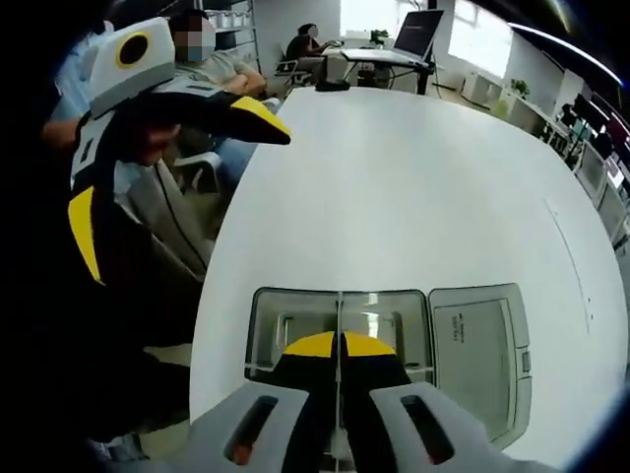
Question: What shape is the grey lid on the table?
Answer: Rectangular with rounded corners

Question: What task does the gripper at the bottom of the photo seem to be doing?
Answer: It seems to be reaching for or handling a clear container on the table.

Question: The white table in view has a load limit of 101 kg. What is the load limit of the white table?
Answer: 101 kg

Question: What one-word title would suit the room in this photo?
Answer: Office

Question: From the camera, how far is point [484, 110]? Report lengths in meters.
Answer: Around 2.775 metres.

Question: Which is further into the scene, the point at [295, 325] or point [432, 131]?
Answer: It's point [432, 131].

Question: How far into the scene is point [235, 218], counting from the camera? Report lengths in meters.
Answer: About 0.228 metres from the camera.

